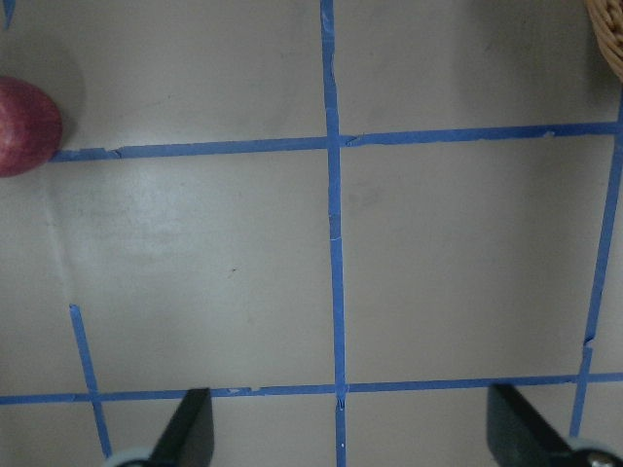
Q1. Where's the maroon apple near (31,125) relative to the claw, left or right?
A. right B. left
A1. B

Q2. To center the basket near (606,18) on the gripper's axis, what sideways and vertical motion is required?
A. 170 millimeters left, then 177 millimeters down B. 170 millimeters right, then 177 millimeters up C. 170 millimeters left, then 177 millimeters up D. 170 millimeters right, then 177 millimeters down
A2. B

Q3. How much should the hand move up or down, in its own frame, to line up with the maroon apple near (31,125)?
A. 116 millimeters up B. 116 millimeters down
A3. A

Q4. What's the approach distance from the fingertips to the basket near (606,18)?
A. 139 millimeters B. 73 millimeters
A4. A

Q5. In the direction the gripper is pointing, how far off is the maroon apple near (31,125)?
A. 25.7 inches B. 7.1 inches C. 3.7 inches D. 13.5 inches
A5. B

